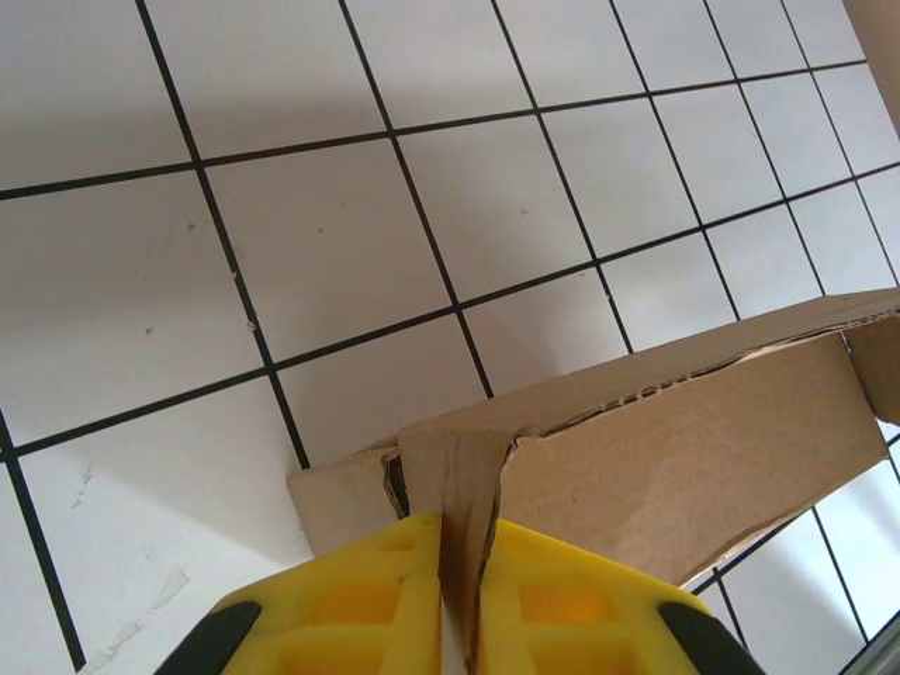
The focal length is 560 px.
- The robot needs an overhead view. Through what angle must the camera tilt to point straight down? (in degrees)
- 26 degrees
